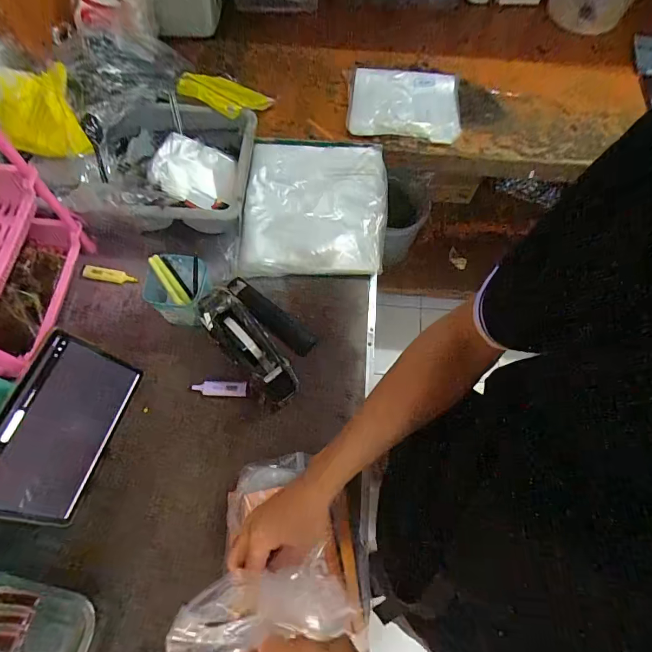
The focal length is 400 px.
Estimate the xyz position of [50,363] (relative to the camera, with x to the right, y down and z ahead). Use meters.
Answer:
(-0.406, 0.055, 0.586)

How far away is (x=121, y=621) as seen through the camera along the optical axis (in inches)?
21.58

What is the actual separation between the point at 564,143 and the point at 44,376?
3.627ft

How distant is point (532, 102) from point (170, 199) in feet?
2.716

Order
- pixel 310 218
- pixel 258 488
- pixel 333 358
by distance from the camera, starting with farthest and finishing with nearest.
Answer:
pixel 310 218, pixel 333 358, pixel 258 488

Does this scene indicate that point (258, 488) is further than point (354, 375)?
No

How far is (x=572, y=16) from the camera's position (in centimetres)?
103.6

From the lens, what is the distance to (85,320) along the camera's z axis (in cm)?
72.1

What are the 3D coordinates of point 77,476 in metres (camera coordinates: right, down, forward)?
(-0.388, 0.236, 0.622)

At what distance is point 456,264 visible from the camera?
60.18 inches

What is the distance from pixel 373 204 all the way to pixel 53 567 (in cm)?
81.0

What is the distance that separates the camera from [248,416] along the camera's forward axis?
0.678 metres

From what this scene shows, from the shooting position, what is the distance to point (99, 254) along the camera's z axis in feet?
2.645

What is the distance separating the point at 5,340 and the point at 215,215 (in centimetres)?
40.9

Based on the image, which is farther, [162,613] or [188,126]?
[188,126]

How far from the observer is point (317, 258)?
0.757 m

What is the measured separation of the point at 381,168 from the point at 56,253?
0.666m

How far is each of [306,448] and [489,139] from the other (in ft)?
2.558

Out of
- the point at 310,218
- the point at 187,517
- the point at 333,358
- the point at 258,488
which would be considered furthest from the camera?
the point at 310,218

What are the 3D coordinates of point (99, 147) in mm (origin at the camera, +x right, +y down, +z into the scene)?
(-457, -362, 805)

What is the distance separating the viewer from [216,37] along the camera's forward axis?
104.1 cm

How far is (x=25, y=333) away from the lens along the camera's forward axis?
2.222 ft

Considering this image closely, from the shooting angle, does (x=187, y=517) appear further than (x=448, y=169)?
No
